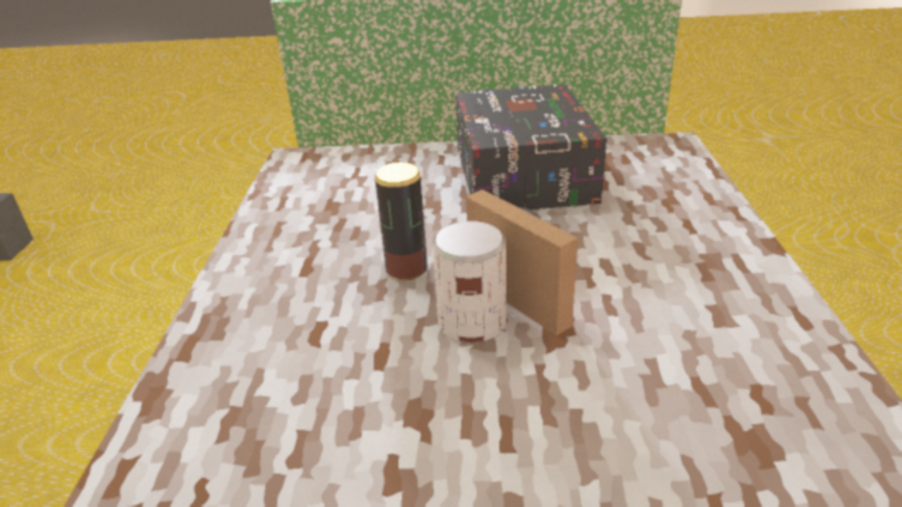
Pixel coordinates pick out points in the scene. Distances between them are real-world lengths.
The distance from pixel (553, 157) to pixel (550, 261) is 27 cm.
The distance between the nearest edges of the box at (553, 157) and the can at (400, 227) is 13 cm.
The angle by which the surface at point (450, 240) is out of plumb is 90 degrees.
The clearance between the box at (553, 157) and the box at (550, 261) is 14 cm.
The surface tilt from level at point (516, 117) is 0 degrees.
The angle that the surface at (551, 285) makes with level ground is 90 degrees.
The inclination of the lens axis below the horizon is 33 degrees.
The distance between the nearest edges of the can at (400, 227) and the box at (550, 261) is 5 cm.
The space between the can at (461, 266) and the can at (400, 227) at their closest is 7 cm.
